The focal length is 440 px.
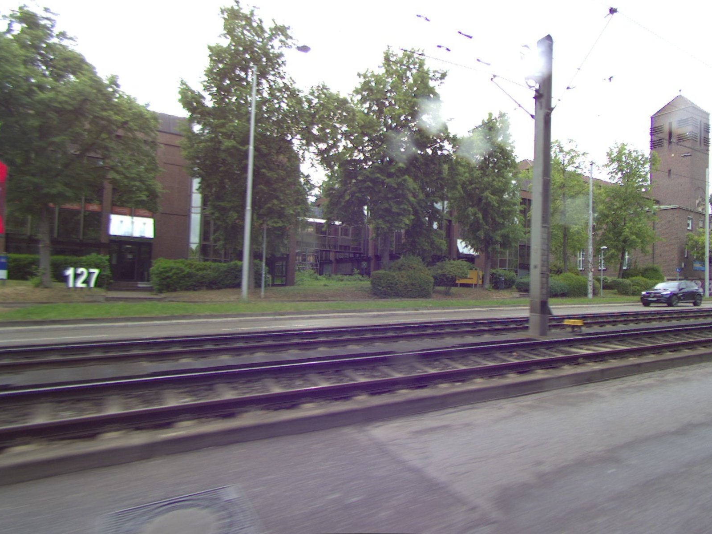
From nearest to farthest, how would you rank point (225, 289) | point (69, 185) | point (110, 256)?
point (69, 185)
point (225, 289)
point (110, 256)

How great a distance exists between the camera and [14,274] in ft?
80.9

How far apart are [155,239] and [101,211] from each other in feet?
11.0

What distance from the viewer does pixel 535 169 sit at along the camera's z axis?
36.1ft

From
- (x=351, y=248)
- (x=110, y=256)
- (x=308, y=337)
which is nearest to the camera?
(x=308, y=337)

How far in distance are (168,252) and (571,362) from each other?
2759 centimetres

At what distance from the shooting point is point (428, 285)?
28148mm

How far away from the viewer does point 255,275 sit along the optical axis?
2603 centimetres

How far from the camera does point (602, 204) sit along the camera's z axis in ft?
138

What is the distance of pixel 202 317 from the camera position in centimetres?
1647

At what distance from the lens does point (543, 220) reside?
35.5 ft

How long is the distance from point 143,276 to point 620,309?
2650 centimetres

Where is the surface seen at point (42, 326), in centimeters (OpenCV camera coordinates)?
(-988, 182, 1417)

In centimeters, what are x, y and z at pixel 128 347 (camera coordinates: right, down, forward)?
(-438, 149, 859)

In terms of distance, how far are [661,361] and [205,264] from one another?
2583 cm

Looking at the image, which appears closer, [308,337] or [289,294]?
[308,337]

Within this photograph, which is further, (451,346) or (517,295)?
(517,295)

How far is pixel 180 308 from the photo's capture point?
17079 mm

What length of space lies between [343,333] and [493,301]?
17.3 m

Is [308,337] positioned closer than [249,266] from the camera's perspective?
Yes

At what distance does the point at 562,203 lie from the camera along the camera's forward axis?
121 ft

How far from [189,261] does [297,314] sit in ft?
41.8

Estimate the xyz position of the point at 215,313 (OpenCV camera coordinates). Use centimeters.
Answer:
(-549, 176, 1727)
